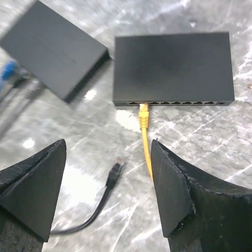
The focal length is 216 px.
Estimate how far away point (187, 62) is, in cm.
29.1
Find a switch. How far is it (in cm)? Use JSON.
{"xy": [174, 65], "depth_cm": 29.3}
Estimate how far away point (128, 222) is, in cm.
28.2
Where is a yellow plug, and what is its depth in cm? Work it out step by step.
Location: (143, 114)
Endpoints: (143, 103), (146, 167)
Apparent span = √((146 - 143)² + (167 - 103)²) = 64 px
Actual span ≈ 8.8 cm
Depth = focal length · actual span / apparent span = 216 · 8.8 / 64 = 29.7 cm
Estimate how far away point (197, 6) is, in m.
0.335
